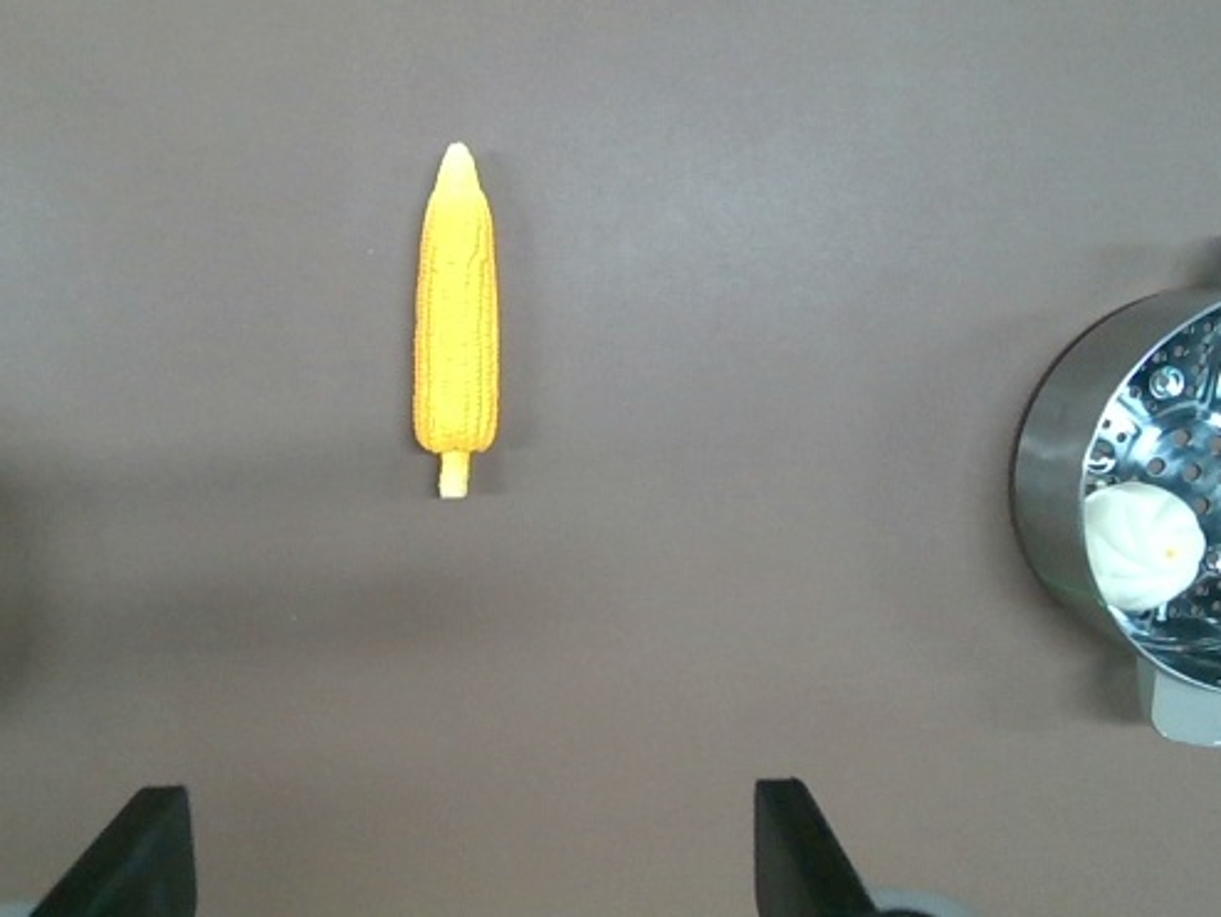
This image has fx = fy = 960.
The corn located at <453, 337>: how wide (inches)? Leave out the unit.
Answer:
1.9
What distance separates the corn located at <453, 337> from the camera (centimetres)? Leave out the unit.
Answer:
55.6
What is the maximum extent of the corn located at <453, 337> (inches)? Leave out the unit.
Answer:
8.3
